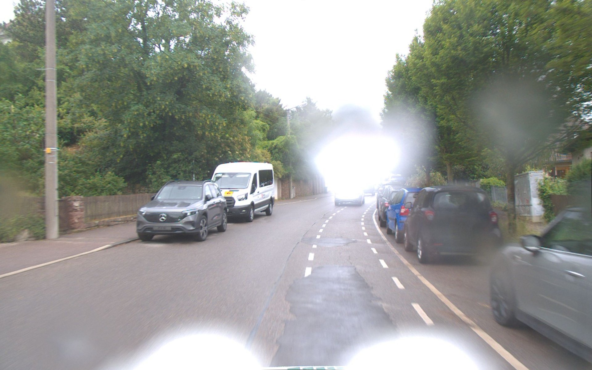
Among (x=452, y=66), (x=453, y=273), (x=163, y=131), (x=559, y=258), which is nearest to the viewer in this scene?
(x=559, y=258)

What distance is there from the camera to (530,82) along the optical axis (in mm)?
10723

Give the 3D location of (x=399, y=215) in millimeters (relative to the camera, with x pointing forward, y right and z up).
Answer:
(13854, 2753, -877)

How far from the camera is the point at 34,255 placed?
1096cm

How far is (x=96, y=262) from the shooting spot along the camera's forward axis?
34.0 feet

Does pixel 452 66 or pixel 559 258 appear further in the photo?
pixel 452 66

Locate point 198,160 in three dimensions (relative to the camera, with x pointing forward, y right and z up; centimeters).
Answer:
(2903, -599, 117)

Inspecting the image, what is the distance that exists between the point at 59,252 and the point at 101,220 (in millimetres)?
6396

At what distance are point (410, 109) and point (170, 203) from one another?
1053 centimetres

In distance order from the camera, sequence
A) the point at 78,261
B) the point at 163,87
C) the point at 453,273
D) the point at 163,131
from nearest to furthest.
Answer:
the point at 453,273 < the point at 78,261 < the point at 163,87 < the point at 163,131

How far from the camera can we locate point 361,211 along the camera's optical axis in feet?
87.6

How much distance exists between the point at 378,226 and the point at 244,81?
13.4m

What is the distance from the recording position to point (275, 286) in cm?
782

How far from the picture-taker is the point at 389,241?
550 inches

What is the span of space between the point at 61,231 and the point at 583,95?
1451 centimetres

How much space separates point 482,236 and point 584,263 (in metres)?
5.81

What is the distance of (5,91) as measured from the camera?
3621 centimetres

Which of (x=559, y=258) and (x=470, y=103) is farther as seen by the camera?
(x=470, y=103)

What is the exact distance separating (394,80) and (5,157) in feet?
53.5

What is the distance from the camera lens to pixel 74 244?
42.0 ft

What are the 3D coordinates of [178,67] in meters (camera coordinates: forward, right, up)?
(22.80, -5.63, 4.98)

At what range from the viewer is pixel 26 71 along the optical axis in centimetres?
3705

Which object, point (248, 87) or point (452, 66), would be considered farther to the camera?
point (248, 87)
